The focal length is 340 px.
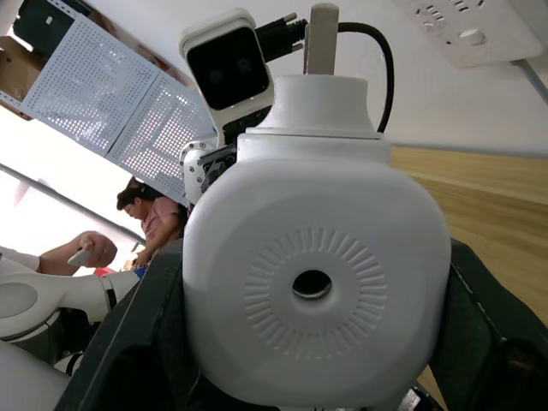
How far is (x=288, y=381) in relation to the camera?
7.4 cm

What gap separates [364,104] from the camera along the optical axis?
76 millimetres

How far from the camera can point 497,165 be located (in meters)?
0.435

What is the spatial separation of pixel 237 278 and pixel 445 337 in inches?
1.87

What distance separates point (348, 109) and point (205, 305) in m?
0.052

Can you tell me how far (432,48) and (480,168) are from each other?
0.678ft

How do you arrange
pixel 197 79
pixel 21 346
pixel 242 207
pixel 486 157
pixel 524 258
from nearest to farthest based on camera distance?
pixel 242 207 < pixel 197 79 < pixel 21 346 < pixel 524 258 < pixel 486 157

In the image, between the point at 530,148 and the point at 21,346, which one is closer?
the point at 21,346

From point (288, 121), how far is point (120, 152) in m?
1.568

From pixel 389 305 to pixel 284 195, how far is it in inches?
1.25

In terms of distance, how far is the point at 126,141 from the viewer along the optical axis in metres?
1.460

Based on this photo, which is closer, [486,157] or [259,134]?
[259,134]

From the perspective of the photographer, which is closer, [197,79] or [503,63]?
[197,79]

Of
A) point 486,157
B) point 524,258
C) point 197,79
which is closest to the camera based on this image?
point 197,79

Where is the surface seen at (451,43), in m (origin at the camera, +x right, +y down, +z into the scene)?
(0.141, -0.131, 0.265)

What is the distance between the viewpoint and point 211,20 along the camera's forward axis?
0.595ft

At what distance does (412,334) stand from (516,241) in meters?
0.372

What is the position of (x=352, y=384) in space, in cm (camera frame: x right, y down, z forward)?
(1.7, 3.9, 7.4)

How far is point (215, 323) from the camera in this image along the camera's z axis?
0.070 metres

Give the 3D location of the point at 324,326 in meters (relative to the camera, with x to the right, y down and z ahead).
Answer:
(0.011, 0.026, 0.072)

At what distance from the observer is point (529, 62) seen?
270mm

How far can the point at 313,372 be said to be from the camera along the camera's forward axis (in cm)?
7.3

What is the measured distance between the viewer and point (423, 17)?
25.6cm
